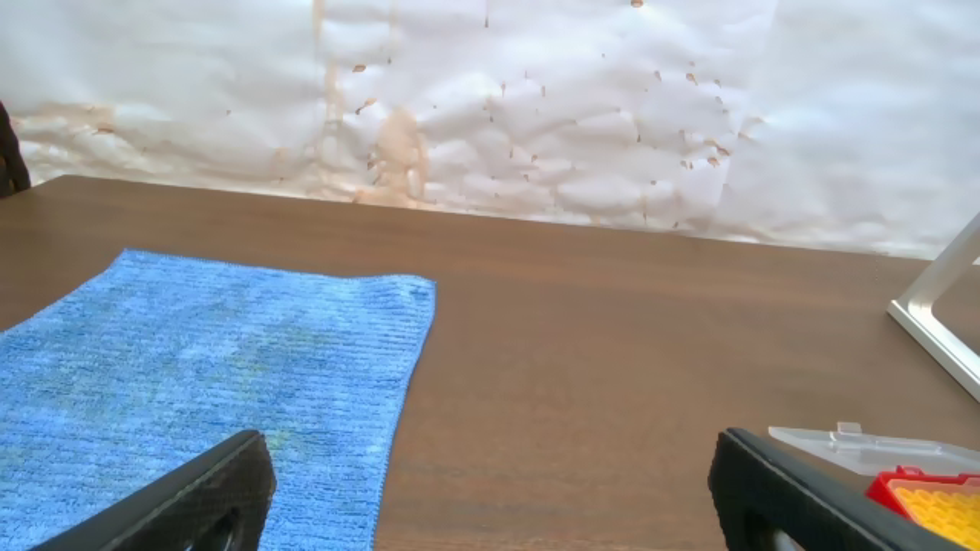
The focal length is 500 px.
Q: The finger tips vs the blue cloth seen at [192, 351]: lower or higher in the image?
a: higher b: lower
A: b
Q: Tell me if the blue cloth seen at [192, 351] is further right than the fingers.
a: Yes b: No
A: b
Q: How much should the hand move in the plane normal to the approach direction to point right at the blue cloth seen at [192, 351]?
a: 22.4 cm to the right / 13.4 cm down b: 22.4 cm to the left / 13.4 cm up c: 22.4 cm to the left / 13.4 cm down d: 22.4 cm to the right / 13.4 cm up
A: c
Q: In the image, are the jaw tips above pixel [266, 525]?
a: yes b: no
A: a
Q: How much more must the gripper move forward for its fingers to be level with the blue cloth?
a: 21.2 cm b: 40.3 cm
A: a
